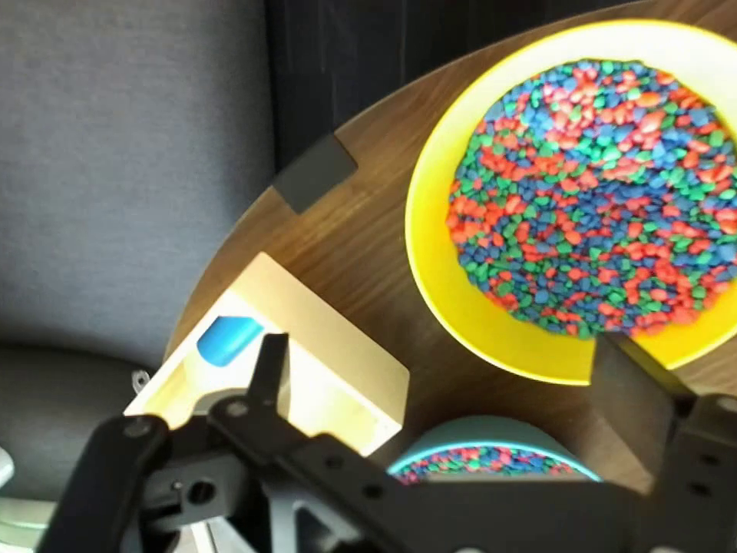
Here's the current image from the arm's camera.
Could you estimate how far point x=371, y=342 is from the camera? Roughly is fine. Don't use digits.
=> fifteen inches
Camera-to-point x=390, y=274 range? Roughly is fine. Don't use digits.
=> fourteen inches
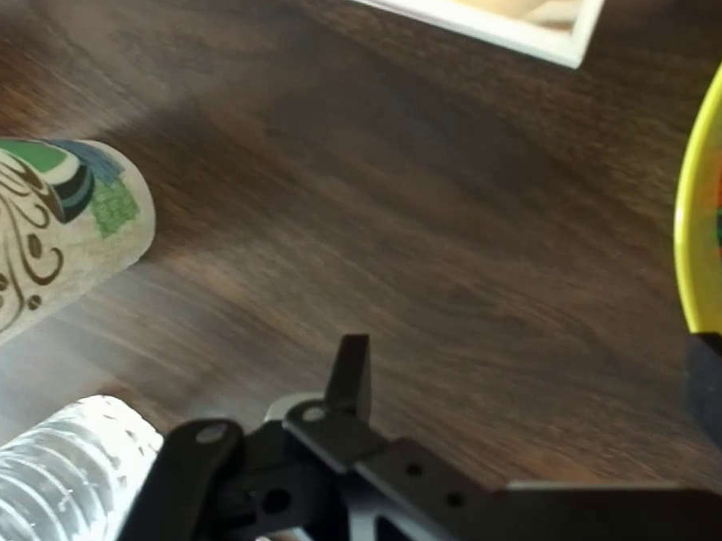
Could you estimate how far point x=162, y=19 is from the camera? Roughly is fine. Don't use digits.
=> nine inches
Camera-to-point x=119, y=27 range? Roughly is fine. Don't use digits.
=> ten inches
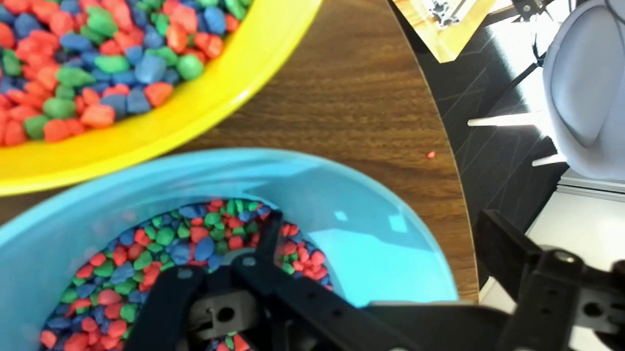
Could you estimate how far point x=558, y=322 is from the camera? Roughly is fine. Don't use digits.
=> three inches
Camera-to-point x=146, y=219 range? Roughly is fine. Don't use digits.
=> six inches
